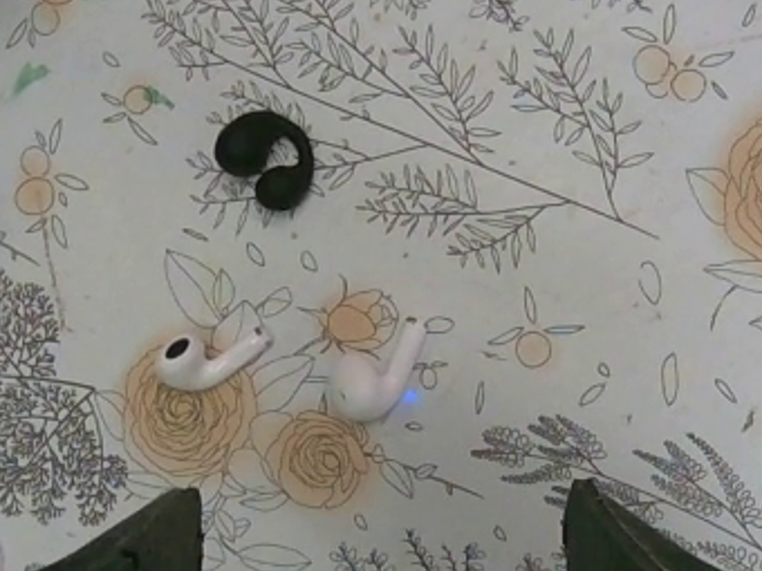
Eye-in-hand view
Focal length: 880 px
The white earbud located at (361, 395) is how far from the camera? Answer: 22.6 centimetres
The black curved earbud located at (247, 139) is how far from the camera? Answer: 23.1 centimetres
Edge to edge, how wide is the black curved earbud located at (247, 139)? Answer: 1.8 centimetres
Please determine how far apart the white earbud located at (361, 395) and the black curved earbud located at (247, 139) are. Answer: 7.4 centimetres
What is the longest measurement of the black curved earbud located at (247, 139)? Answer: 2.7 centimetres
